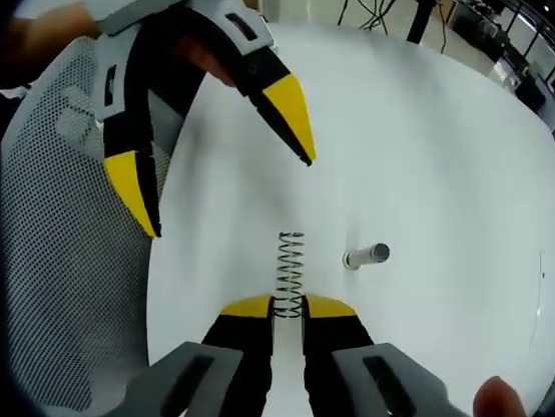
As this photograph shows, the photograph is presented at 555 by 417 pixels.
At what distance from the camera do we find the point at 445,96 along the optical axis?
0.742ft

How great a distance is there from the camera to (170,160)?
8.26 inches

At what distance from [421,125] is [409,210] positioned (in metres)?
0.121

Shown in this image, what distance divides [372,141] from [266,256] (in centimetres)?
15.5

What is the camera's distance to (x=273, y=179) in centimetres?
19.0

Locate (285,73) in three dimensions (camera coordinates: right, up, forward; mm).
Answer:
(4, 72, 97)

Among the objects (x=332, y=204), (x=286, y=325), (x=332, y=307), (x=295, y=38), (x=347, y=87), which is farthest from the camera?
(x=295, y=38)

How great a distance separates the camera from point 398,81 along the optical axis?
0.233 m

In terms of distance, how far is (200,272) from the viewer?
0.168 m

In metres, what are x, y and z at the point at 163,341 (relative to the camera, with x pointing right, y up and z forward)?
(-0.105, -0.123, 0.147)

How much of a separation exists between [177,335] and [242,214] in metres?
0.128

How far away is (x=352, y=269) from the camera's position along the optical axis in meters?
0.162

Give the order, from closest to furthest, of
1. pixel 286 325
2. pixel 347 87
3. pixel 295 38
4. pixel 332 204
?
pixel 286 325
pixel 332 204
pixel 347 87
pixel 295 38

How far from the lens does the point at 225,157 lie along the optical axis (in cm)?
20.1

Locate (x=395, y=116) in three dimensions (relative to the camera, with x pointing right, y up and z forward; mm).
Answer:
(141, 110, 210)

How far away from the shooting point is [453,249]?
6.24 inches

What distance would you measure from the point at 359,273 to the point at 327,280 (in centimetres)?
2.8

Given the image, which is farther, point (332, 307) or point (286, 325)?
point (286, 325)

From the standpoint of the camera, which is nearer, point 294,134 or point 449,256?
point 294,134

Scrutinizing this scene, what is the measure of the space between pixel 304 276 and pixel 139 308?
193 millimetres

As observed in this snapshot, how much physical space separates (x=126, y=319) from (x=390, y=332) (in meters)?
0.264

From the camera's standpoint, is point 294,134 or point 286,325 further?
point 286,325

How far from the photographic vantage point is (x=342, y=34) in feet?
0.918
